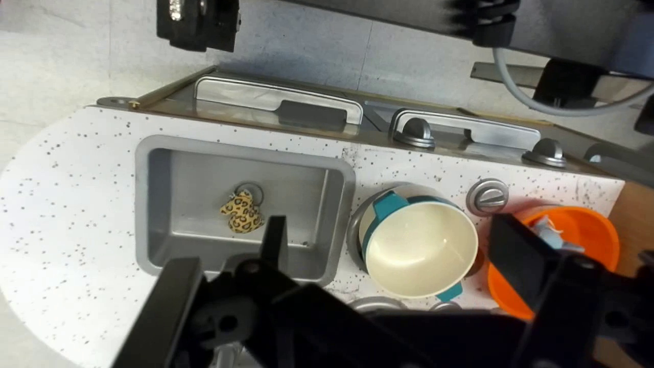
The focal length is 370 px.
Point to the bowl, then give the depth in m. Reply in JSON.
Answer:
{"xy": [422, 251], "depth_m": 0.453}

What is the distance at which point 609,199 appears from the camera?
0.473 meters

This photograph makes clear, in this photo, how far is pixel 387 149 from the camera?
0.450m

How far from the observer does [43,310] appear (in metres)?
0.498

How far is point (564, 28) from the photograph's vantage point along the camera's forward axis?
0.221 meters

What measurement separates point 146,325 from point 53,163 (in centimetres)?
44.4

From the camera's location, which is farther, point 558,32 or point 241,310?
point 558,32

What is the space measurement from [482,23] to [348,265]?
1.225ft

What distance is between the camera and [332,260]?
1.655 ft

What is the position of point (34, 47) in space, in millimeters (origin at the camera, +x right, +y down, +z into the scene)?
(-746, -349, 959)

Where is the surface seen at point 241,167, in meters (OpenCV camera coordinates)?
(-0.117, -0.023, 0.520)

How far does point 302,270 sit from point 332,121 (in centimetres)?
21.7

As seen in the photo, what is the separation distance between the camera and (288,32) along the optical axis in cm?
92.7

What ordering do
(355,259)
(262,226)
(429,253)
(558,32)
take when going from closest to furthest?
(558,32), (429,253), (355,259), (262,226)

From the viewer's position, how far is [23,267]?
1.551ft

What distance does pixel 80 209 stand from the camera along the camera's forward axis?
45.1cm

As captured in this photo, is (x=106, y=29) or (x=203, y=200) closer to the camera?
(x=203, y=200)

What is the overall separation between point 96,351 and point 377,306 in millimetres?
400
